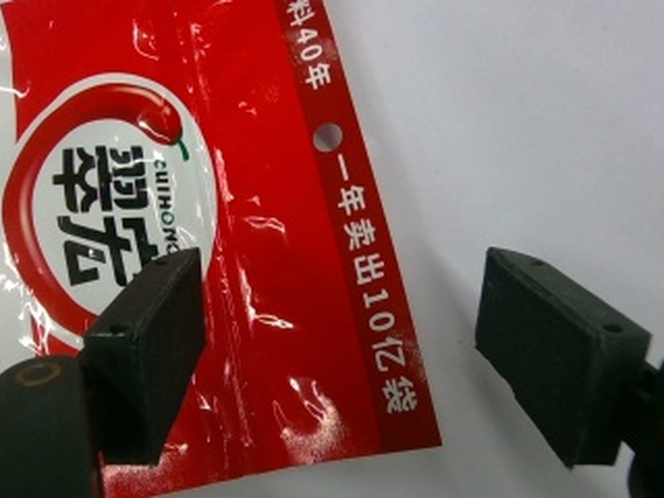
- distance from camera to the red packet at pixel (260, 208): 119 millimetres
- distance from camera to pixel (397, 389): 100 millimetres
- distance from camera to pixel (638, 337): 65 millimetres
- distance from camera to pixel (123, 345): 61 millimetres
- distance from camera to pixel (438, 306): 124 millimetres
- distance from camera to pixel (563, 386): 71 millimetres
